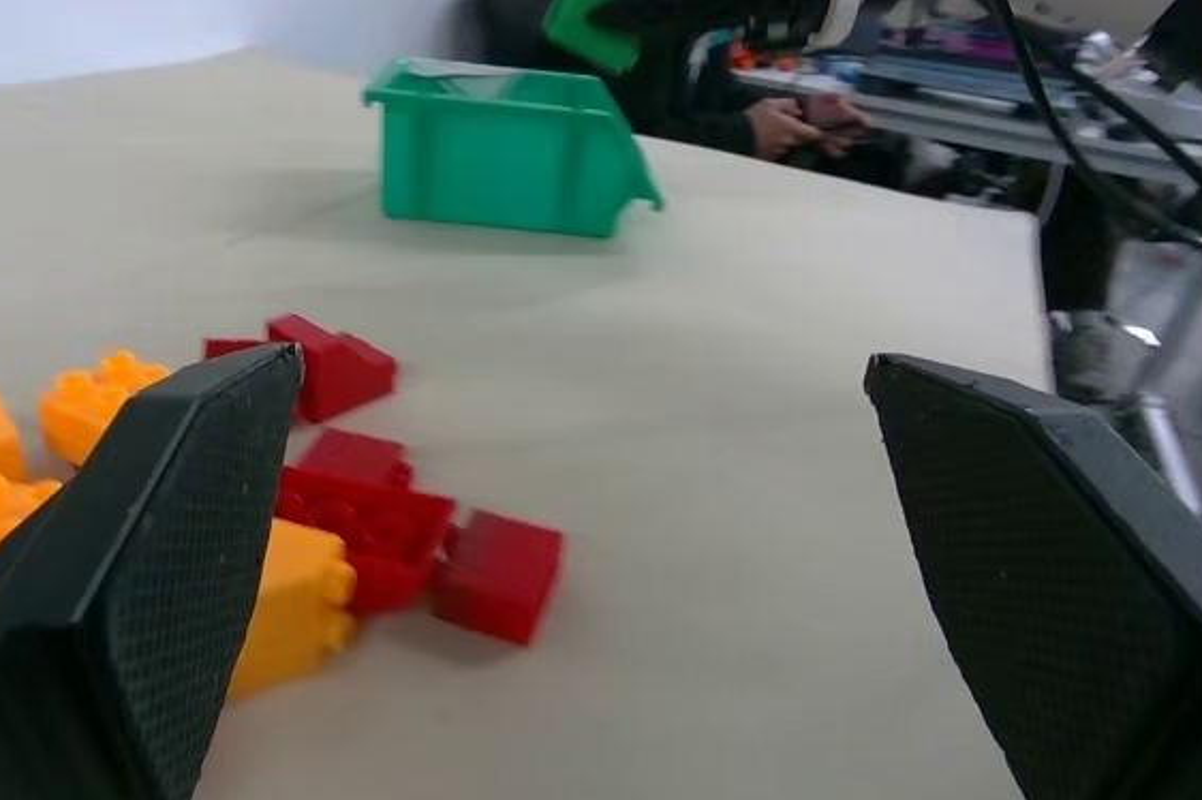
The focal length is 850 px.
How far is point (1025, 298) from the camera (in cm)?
48.1
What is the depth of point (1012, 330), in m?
0.43
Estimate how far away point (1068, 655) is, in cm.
6.6
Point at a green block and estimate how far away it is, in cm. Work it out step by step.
Position in the image: (525, 150)
Opposite edges: (384, 136), (643, 160)
Span in the image = sqrt((643 - 384)^2 + (160 - 136)^2) = 260 px
Physical span ≈ 14.4 cm
Distance from the camera = focal length * physical span / span in the image = 850 * 14.4 / 260 = 47.1 cm
